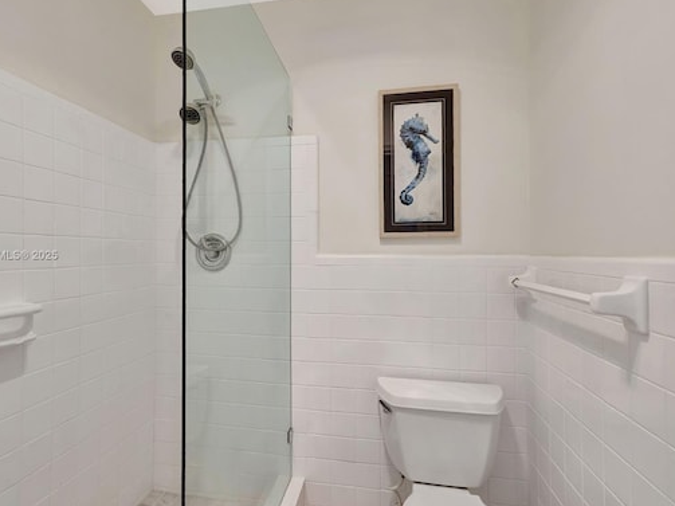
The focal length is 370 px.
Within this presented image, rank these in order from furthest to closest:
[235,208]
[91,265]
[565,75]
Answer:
[91,265] > [565,75] > [235,208]

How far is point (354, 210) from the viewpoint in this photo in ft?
5.27

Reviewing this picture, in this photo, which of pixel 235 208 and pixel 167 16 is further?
pixel 167 16

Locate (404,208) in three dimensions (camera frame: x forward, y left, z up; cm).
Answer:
(157, -28, 19)

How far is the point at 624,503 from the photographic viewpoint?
2.95 ft

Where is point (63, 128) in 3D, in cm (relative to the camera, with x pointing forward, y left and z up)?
(133, 104, 47)

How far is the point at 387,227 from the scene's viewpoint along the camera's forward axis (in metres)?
1.58

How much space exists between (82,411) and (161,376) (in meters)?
0.41

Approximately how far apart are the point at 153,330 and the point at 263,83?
4.24ft

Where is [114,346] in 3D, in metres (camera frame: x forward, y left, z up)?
(1.57, 1.00, -0.42)

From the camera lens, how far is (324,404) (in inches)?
62.3

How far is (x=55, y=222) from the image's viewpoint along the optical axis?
1.29 metres

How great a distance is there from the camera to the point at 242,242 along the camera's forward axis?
3.57ft

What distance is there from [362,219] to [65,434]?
1.43 meters

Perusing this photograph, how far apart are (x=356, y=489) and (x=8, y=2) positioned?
2172 millimetres

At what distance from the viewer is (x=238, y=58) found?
108 cm

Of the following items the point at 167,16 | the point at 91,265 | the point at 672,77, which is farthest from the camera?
the point at 167,16

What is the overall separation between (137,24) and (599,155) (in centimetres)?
198

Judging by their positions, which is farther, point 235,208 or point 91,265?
point 91,265

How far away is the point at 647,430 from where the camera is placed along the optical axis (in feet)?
2.72

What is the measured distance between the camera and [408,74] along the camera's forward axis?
5.21 ft

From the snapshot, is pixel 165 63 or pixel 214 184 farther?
pixel 165 63

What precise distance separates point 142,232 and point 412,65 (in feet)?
4.82
